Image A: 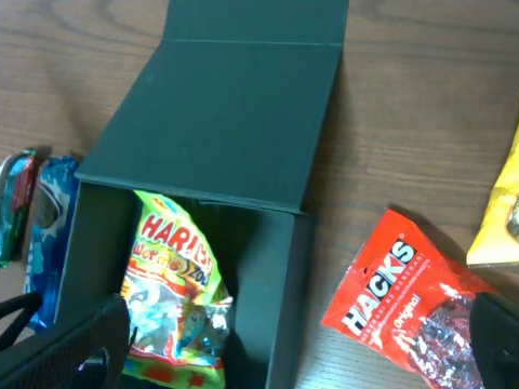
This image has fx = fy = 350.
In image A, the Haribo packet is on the left.
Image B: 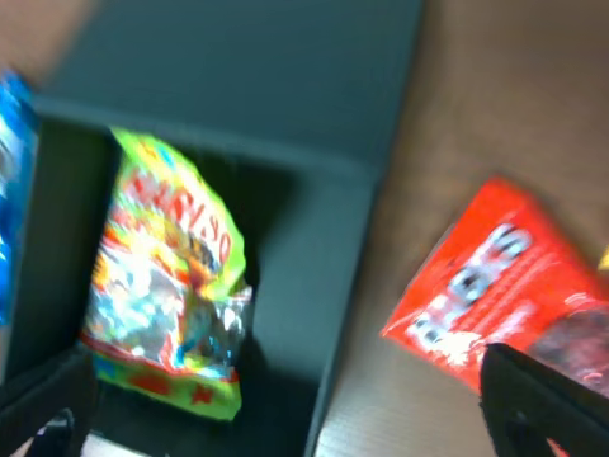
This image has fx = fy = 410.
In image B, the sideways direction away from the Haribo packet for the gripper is right.
